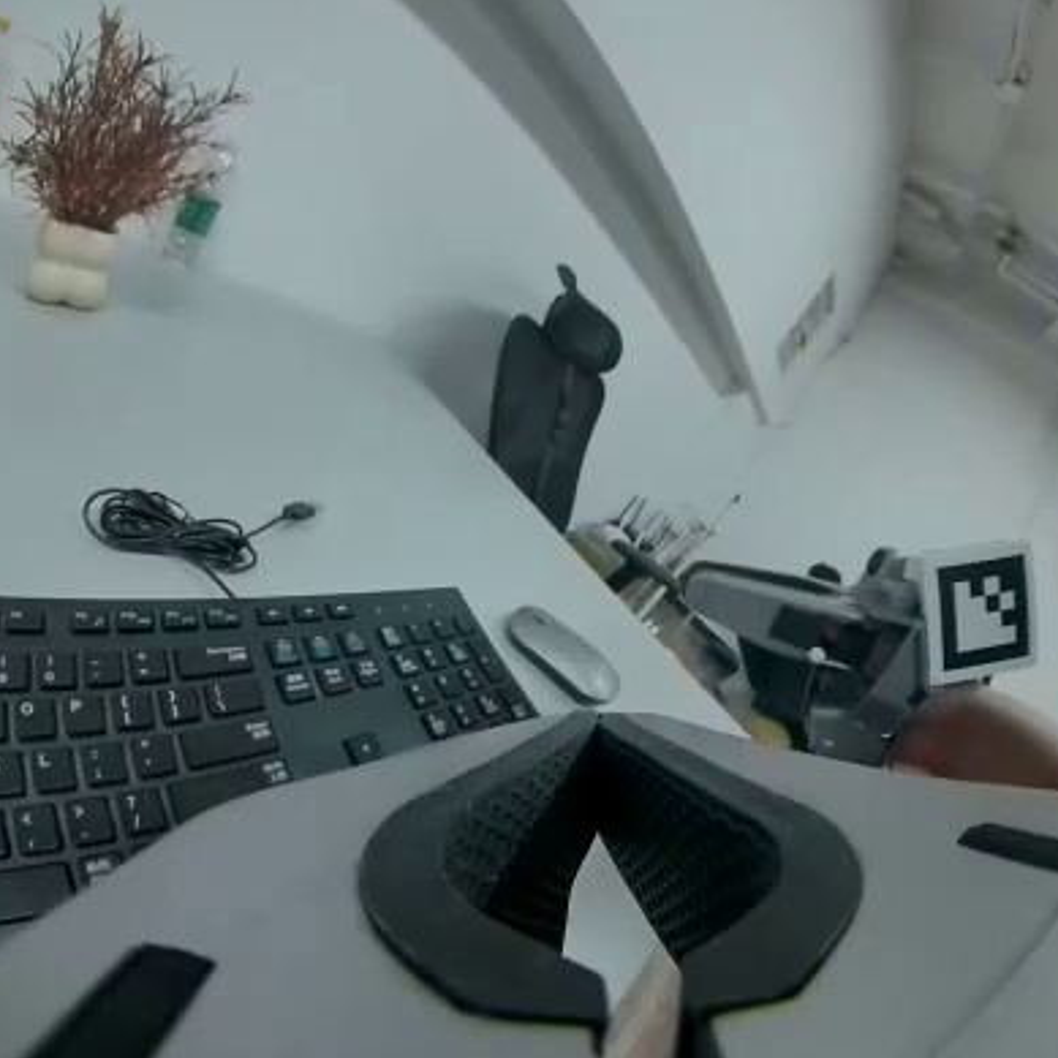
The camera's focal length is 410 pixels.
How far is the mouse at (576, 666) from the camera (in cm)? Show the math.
True size: about 10.8 cm
Endpoints: (512, 613), (615, 698)
Size in the image = sqrt((615 - 512)^2 + (698 - 613)^2) = 134 px
Distance from the camera = focal length * true size / size in the image = 410 * 10.8 / 134 = 33.0 cm
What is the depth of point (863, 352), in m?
2.452
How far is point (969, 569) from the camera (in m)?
0.157
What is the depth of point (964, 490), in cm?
205.4
